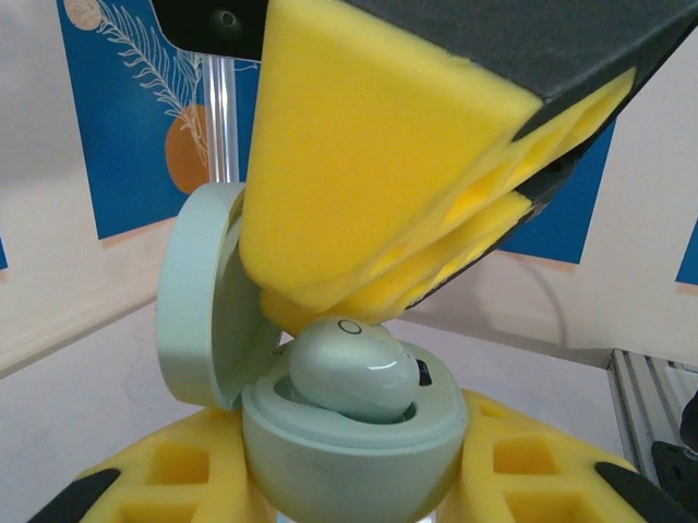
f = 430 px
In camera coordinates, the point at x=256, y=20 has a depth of 12 centimetres.
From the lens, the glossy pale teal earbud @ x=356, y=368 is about 6 centimetres away.
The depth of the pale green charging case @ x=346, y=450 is 6 centimetres.
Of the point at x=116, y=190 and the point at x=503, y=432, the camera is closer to the point at x=503, y=432.
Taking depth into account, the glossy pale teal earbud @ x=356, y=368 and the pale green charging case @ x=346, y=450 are 1 centimetre apart.
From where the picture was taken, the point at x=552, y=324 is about 69 centimetres away.
